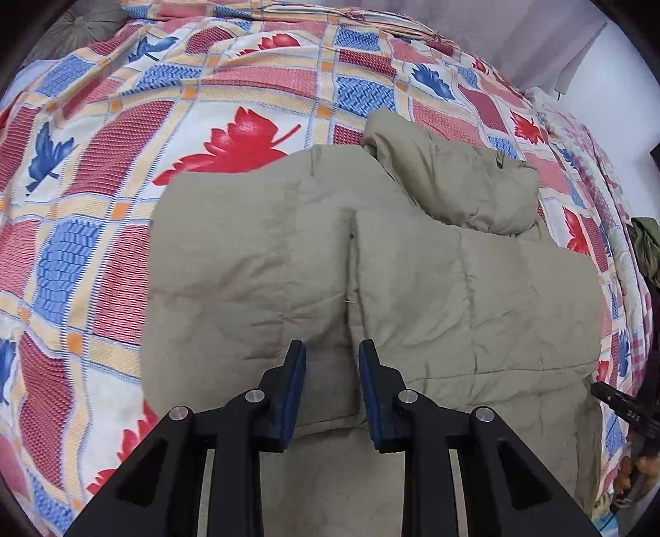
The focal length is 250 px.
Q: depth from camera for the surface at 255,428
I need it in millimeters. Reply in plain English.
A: Its depth is about 68 millimetres.
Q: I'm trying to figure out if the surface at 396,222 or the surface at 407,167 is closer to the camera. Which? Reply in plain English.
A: Looks like the surface at 396,222.
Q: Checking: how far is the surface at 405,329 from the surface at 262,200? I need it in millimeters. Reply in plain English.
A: About 125 millimetres.
